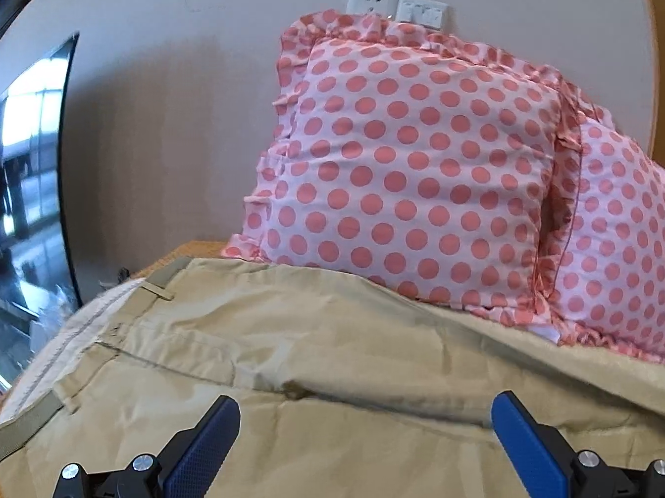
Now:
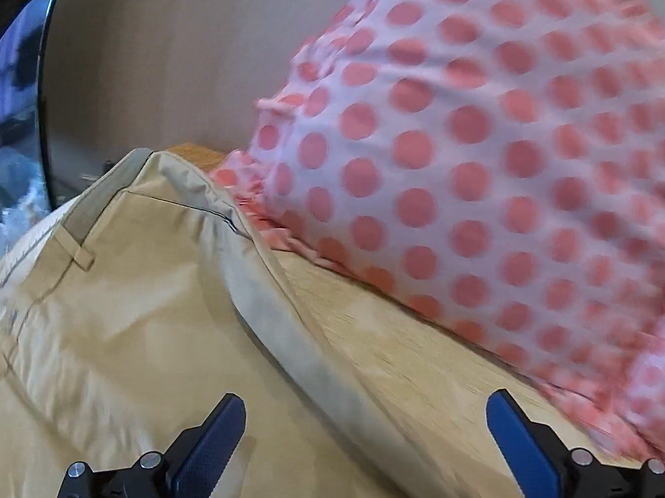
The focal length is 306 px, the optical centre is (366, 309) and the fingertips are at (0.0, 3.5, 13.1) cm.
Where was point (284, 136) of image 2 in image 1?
[265, 216]
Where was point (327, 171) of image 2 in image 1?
[297, 225]
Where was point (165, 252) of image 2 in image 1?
[219, 286]
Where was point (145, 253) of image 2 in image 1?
[206, 288]
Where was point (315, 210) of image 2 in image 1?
[296, 249]
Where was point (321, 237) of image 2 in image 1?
[304, 263]
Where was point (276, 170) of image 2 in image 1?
[267, 235]
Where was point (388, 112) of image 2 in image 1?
[320, 183]
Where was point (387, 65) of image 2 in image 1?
[313, 158]
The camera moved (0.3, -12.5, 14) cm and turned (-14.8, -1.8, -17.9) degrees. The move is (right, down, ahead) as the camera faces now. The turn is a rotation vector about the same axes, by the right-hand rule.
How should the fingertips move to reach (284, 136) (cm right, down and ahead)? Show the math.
Same point in image 1: (265, 216)
Lens distortion: too large to triangulate
Estimated depth ≈ 23.0 cm
Right of the camera ≈ -7.2 cm
Down from the camera ≈ -15.1 cm
From the fingertips = (right, down, depth) - fingertips = (-7.2, -15.1, 23.0) - (0.0, 3.5, 13.1) = (-7.2, -18.6, 9.9) cm
If I closed now, would that point be between the fingertips? no
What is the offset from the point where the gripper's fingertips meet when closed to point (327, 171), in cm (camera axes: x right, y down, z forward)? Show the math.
Same point in image 1: (297, 225)
Lens distortion: small
Corrected for the turn = (297, 225) rotated by (14.8, 1.8, 17.9) degrees = (345, 115)
Disparity in y = 115 - 171 = -56 px
Pixels from centre = 115 - 309 = -194 px
Depth = (focal length × move down - pixels from centre × move ahead) / disparity = (306 × (-12.5) - (-194) × 14) / (-56) = (-3825 - (-2716)) / (-56) = -1109 / (-56) = 19.8 cm
Right of the camera ≈ -2.7 cm
Down from the camera ≈ -9.6 cm
From the fingertips = (right, down, depth) - fingertips = (-2.7, -9.6, 19.8) - (0.0, 3.5, 13.1) = (-2.7, -13.1, 6.7) cm
If I closed now, would that point be between the fingertips? no
